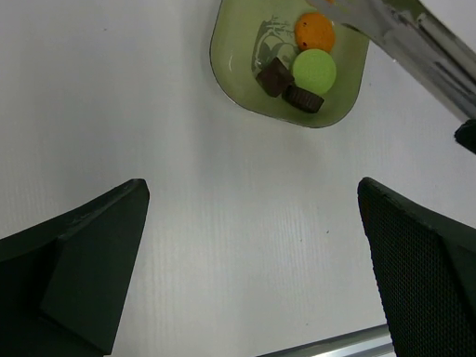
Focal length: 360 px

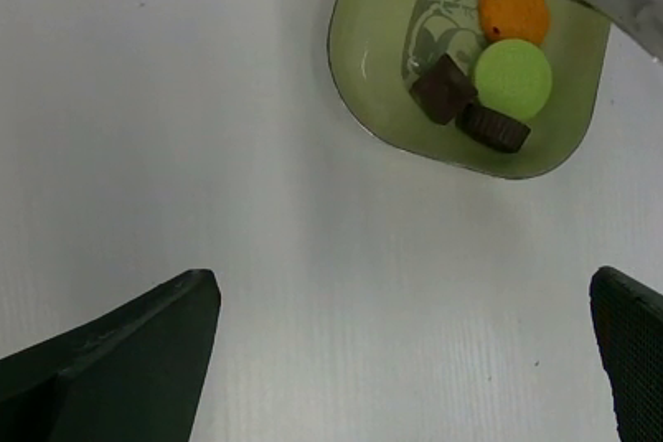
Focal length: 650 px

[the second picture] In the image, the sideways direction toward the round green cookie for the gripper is right.
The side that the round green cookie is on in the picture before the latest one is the right.
